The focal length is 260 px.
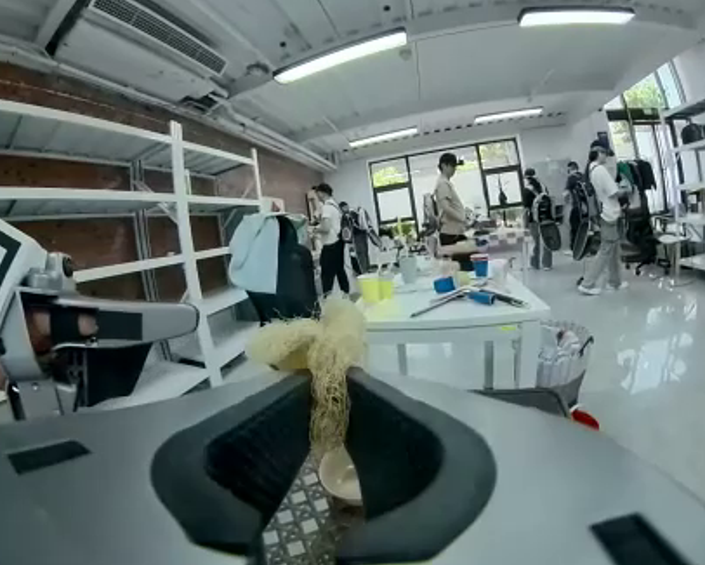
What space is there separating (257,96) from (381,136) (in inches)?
86.66

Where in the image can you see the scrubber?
[315,352]

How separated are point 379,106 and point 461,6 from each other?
2146mm

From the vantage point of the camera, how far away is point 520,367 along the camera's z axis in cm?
68.2

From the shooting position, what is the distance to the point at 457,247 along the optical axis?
3.951 feet

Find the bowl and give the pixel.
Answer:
(341, 475)

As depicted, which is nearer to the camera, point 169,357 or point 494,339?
point 494,339

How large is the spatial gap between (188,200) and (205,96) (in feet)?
4.751

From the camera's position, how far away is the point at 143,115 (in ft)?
5.455

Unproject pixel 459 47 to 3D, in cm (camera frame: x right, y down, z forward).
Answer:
(124.9, -251.0, 210.1)

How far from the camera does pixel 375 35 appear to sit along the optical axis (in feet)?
4.929

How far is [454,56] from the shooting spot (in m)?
2.265

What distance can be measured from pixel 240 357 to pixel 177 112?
254.5 cm

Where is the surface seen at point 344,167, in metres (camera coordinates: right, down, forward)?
(-0.135, -2.229, 4.786)

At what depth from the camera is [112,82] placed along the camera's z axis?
120.4cm

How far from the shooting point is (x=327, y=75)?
96.91 inches

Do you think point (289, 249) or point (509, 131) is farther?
point (509, 131)

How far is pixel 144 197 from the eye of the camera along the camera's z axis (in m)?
1.300
